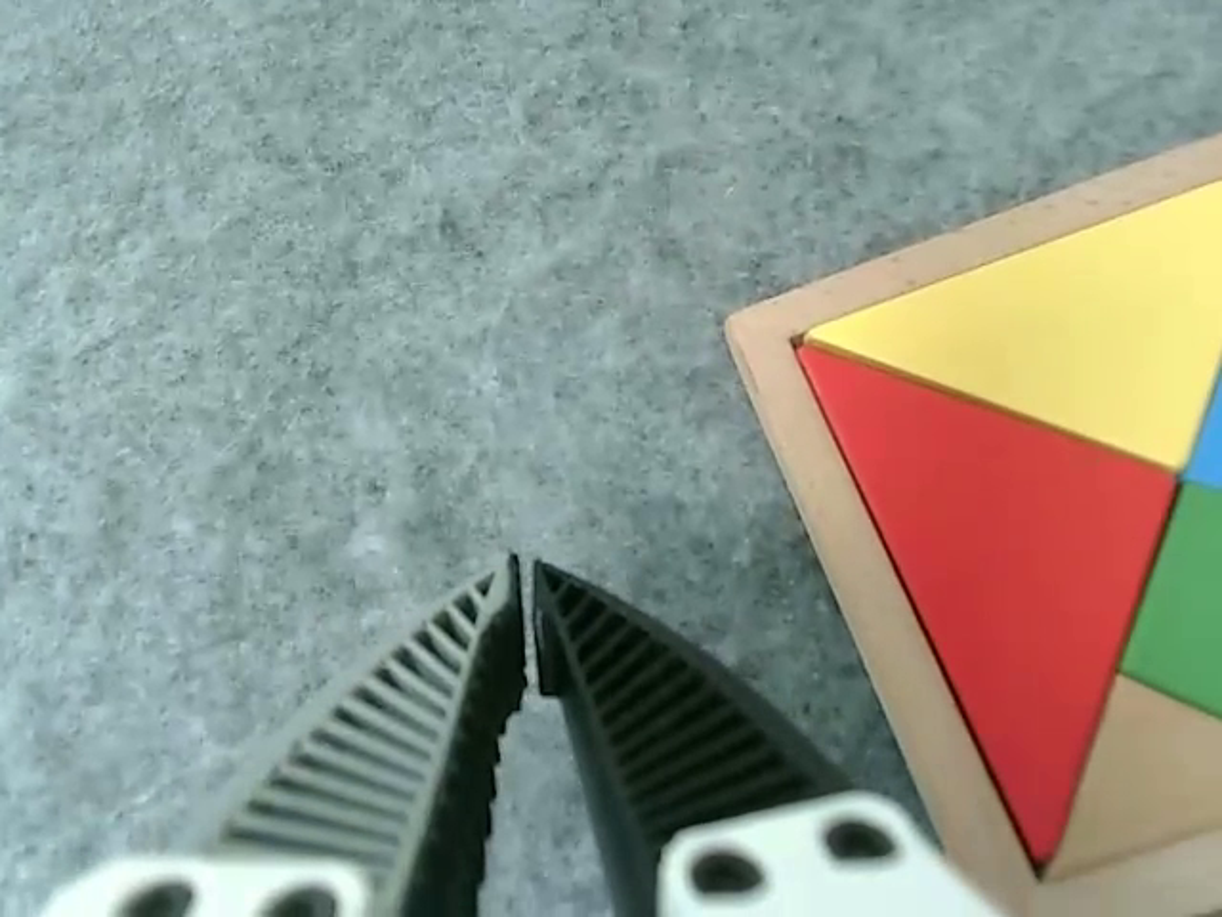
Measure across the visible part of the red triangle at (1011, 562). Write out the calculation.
Real size ≈ 4.8 cm
Opposite edges: (916, 607), (1173, 488)
Size in pixels = √((1173 - 916)² + (607 - 488)²) = 283 px
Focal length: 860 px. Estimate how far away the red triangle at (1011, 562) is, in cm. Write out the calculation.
Depth = focal length × real size / size in pixels = 860 × 4.8 / 283 = 14.6 cm
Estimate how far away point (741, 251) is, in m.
0.19
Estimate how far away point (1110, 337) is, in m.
0.16
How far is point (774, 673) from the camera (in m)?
0.16
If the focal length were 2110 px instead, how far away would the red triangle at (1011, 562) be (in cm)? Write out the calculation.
Depth = focal length × real size / size in pixels = 2110 × 4.8 / 283 = 35.8 cm
